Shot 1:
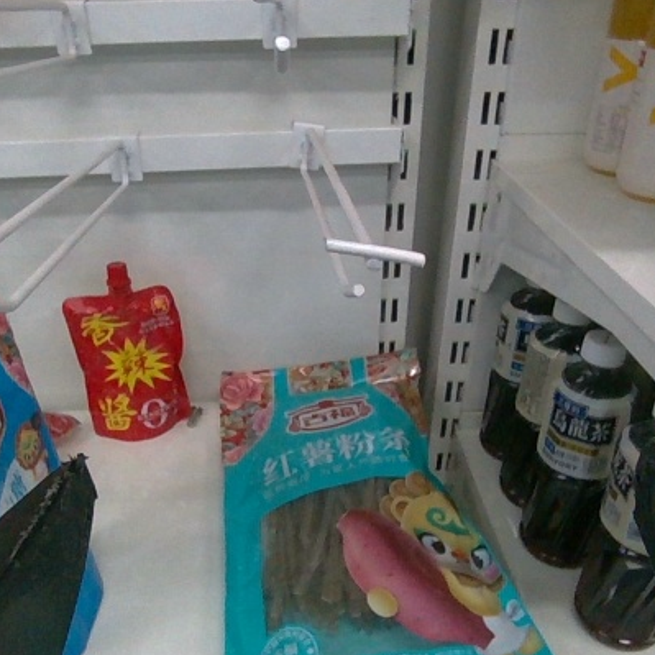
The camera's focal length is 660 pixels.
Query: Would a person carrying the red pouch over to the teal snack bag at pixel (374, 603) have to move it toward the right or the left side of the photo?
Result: right
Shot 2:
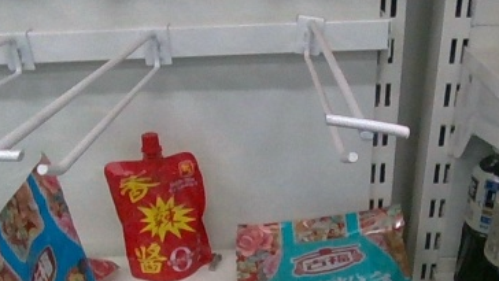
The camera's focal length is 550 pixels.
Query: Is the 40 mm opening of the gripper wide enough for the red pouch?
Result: no
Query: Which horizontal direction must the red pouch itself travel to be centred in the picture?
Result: right
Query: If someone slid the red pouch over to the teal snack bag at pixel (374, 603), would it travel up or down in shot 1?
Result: down
